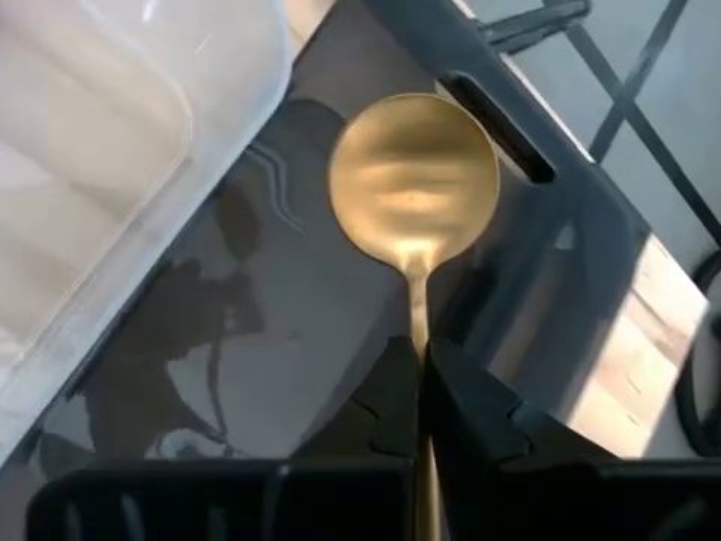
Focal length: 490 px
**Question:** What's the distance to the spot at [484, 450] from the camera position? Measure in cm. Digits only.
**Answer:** 6.6

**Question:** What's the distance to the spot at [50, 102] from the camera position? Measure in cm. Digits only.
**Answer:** 16.1

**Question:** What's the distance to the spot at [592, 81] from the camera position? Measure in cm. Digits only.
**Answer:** 139.7

